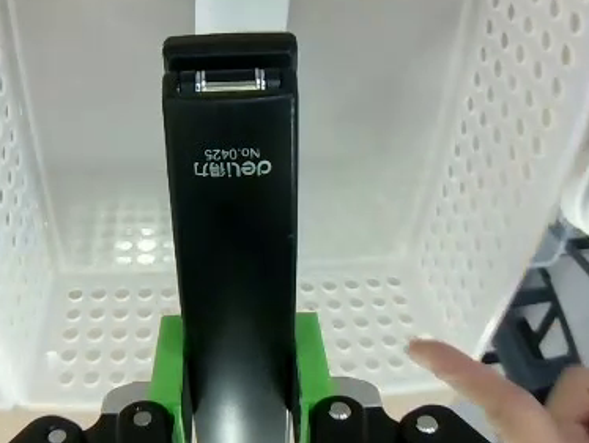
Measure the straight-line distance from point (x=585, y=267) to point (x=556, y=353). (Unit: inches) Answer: 11.2 in
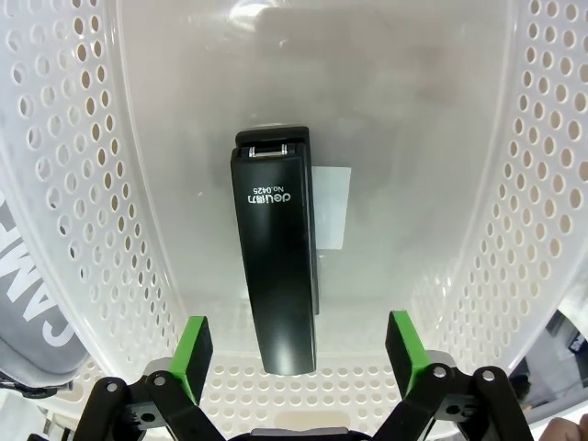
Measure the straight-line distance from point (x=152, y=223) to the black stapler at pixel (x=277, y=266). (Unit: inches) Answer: 3.1 in
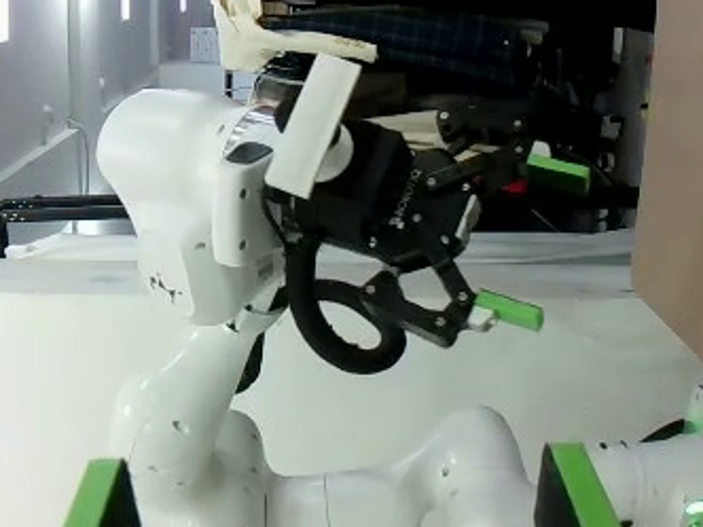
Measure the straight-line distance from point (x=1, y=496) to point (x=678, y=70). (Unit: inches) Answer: 76.8 in
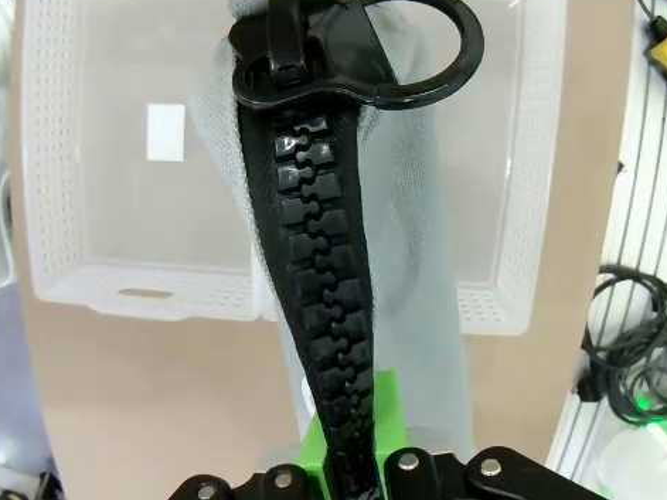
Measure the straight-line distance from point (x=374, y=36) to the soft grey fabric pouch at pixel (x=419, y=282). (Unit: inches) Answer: 3.4 in
